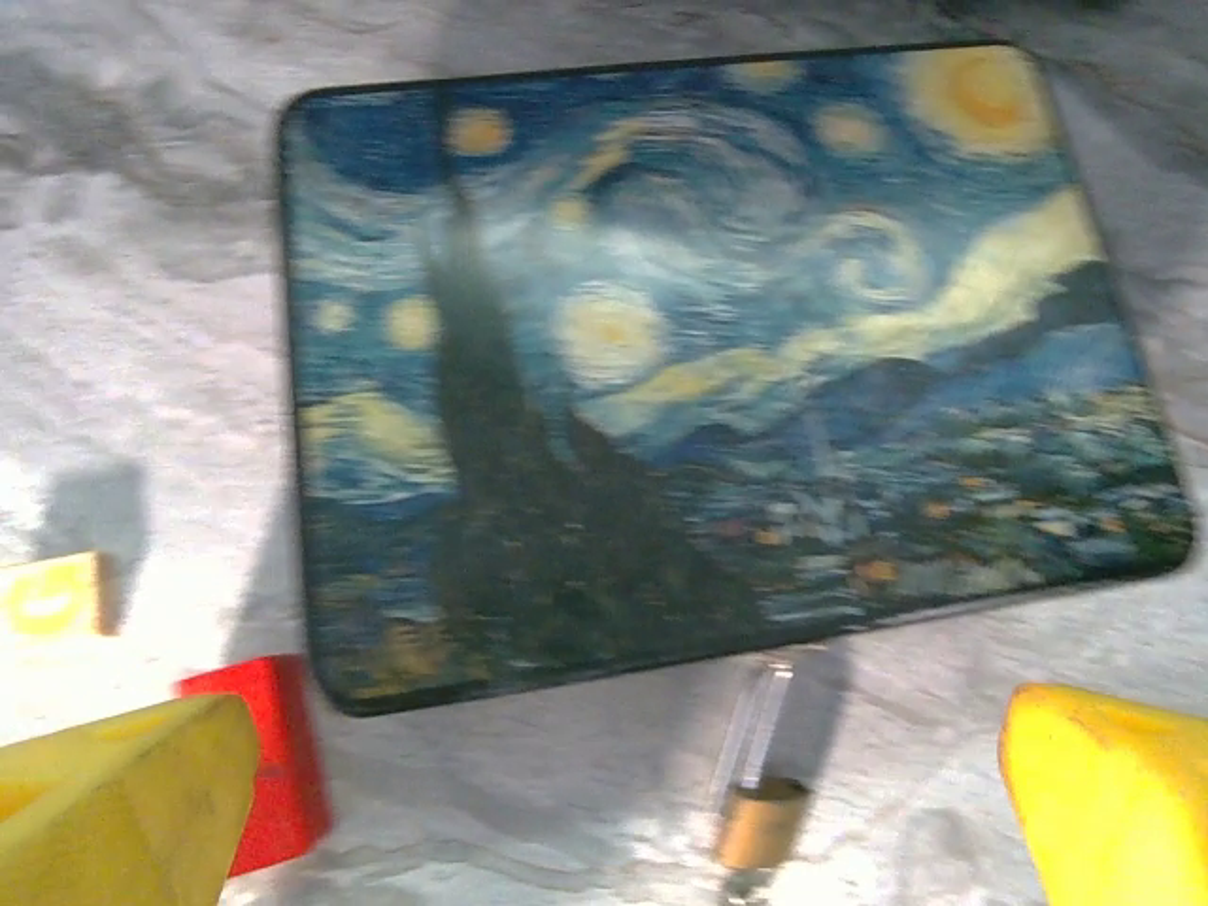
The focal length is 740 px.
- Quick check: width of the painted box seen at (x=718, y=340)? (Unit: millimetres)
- 238 mm
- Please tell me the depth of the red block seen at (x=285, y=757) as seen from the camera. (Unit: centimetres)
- 22.3 cm
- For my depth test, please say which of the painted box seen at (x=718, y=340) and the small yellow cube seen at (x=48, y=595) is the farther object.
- the small yellow cube
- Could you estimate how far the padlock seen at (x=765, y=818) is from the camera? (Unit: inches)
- 9.2 in
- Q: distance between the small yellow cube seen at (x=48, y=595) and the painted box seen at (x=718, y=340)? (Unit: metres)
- 0.233 m
